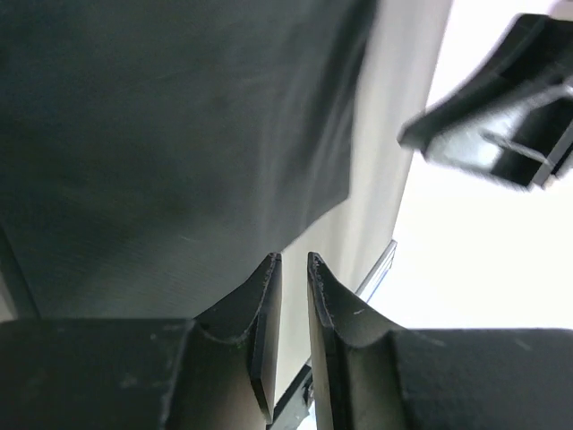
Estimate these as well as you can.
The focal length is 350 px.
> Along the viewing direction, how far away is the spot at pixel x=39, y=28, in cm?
The depth is 9.4 cm.
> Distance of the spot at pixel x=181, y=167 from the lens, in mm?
The camera is 150 mm from the spot at pixel x=181, y=167.
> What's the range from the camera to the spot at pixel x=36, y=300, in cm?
It's about 11.9 cm away.
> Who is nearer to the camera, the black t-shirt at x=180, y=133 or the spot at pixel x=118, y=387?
The spot at pixel x=118, y=387 is nearer.
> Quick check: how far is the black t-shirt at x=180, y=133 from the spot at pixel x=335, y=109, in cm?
Around 15.0 cm, point to point.
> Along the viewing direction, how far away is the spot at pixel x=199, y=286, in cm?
It's 18.0 cm away.
